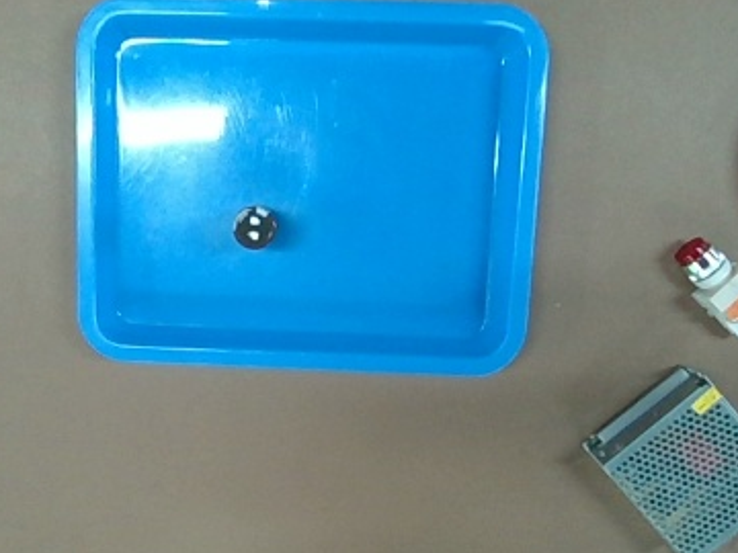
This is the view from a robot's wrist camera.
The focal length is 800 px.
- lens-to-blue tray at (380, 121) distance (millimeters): 589
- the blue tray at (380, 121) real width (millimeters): 331
